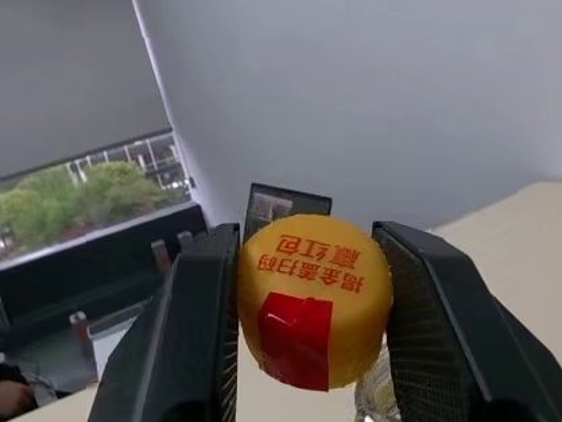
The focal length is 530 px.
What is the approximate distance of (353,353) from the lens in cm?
8.2

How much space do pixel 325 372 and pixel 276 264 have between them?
18mm

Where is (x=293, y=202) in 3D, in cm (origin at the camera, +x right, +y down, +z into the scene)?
(1.8, -1.3, 83.4)

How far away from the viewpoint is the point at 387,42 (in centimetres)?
84.5

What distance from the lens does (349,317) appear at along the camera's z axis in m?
0.081

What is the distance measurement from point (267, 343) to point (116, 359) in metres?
0.025

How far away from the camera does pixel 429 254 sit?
0.081 meters

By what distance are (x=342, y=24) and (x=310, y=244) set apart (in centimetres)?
89.4

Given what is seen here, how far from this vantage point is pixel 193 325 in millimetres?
65

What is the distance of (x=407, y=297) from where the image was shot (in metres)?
0.083

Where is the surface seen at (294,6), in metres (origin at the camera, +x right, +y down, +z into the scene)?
(0.026, -0.395, 1.009)

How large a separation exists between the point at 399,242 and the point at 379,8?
825 mm

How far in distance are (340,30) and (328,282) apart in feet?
2.978

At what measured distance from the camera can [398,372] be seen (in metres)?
0.089

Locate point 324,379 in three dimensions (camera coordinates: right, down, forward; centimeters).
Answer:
(0.7, 2.6, 8.4)

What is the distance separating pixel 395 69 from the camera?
85.2cm

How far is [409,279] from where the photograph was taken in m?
0.084

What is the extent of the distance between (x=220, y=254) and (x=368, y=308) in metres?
0.024
